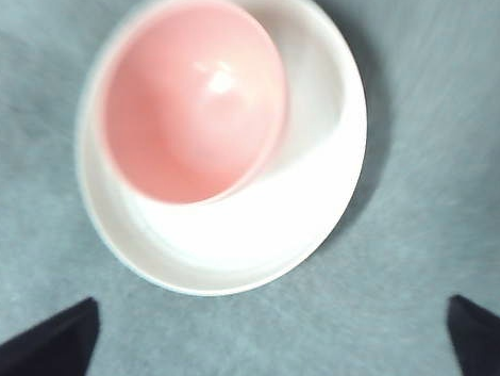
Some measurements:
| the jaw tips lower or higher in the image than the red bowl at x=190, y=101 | lower |
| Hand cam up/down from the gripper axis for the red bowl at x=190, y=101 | up |
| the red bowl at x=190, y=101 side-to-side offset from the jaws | left: 6 cm |
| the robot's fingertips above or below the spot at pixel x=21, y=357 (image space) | above |
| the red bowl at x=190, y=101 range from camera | 33 cm |
